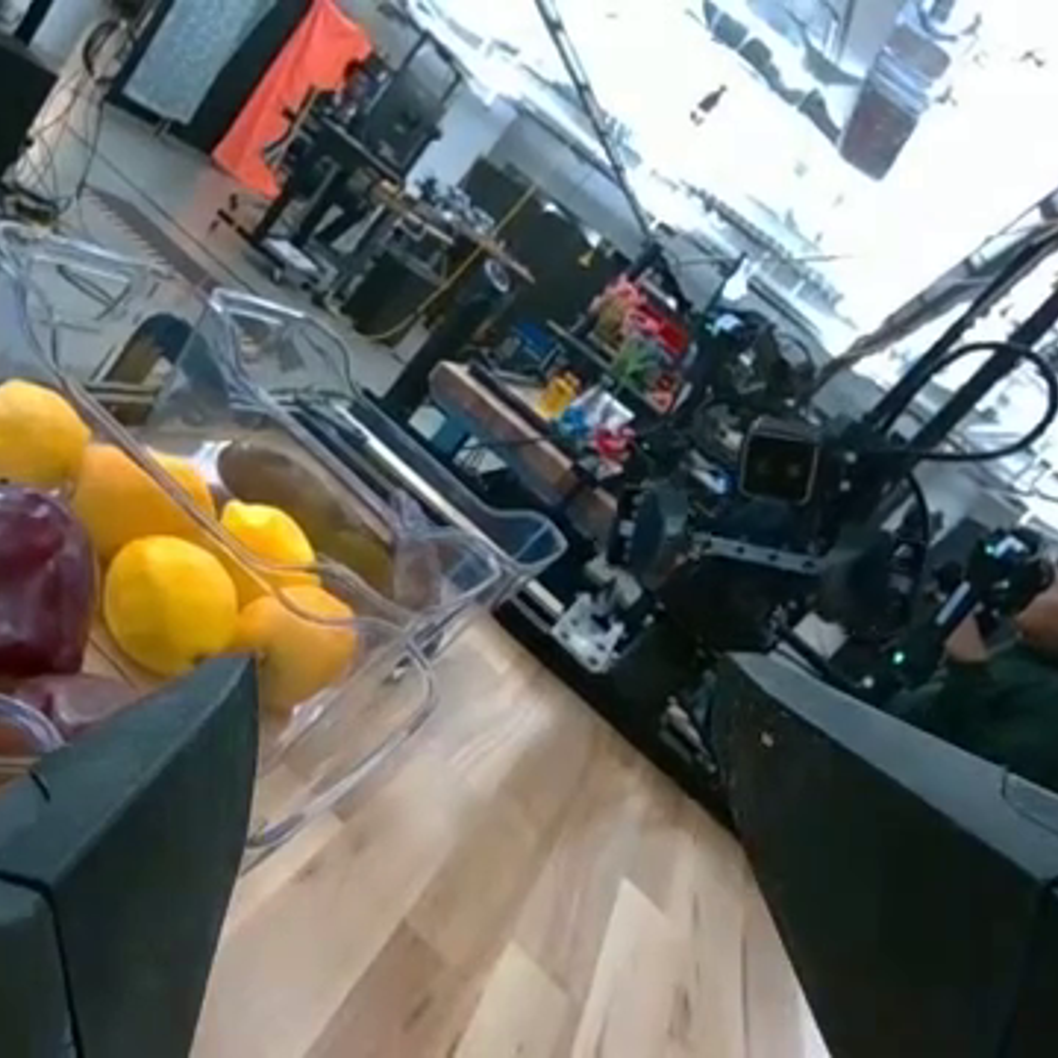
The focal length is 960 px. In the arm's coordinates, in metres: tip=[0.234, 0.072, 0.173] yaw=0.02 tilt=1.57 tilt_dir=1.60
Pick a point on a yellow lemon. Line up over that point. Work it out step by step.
Yellow lemon: pixel (24, 430)
Going straight down, the gripper lands: below the image
Error right in the image ≈ -0.124 m
Error up in the image ≈ 0.312 m
Image right, in the arm's axes = (cos(yaw), sin(yaw)) = (cos(0.02), sin(0.02)) = (1.000, 0.020)
Image up, in the arm's axes = (-sin(yaw), cos(yaw)) = (-0.020, 1.000)
Move = error right · image right + error up · image up = -0.124 · (1.000, 0.020) + 0.312 · (-0.020, 1.000) = (-0.130, 0.310) m
Target = tip + move = (0.234, 0.072) + (-0.130, 0.310) = (0.104, 0.382) m
Length of the move = √((-0.130)² + 0.310²) = 0.336 m
Lined up already (within 0.02 m)? 0.336 ≥ 0.02, so no
